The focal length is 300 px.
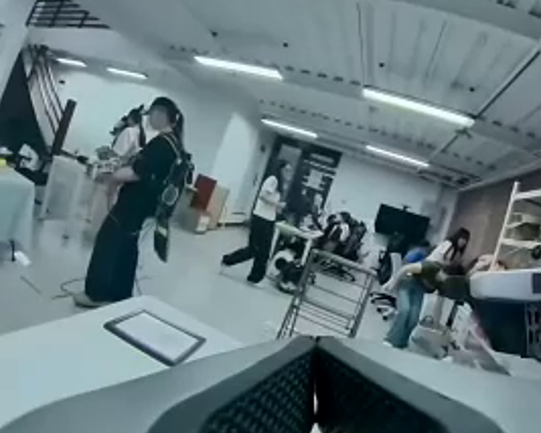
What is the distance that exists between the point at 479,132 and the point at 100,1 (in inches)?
209.84

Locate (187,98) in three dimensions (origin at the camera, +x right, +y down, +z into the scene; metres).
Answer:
(-1.439, -1.978, 4.915)

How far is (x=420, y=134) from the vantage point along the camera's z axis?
4127mm

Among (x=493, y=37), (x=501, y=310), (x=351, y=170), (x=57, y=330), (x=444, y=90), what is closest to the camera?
(x=501, y=310)

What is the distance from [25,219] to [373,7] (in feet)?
10.831

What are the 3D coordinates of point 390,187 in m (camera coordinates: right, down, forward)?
(1.857, -0.442, 4.514)

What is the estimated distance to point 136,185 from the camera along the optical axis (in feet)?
7.027

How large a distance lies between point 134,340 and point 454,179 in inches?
189.62

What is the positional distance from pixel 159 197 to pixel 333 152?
325.7 centimetres

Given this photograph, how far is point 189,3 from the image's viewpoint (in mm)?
3024

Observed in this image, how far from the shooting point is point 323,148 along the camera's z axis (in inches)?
188.98

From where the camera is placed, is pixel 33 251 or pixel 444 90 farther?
pixel 444 90

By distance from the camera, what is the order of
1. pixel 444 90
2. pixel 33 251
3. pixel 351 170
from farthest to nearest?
pixel 351 170
pixel 444 90
pixel 33 251

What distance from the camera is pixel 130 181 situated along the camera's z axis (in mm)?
2135

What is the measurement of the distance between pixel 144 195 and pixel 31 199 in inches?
38.34

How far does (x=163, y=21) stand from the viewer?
365.6 cm

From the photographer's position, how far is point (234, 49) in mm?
3981

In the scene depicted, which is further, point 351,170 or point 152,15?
point 351,170

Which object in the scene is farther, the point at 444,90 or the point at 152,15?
the point at 152,15

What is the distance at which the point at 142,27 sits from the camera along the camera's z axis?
4.023m

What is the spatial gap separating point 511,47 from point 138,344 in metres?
3.003

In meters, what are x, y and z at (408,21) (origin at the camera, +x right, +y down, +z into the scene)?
(1.143, -1.657, 2.116)

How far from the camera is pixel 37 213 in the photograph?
3313mm
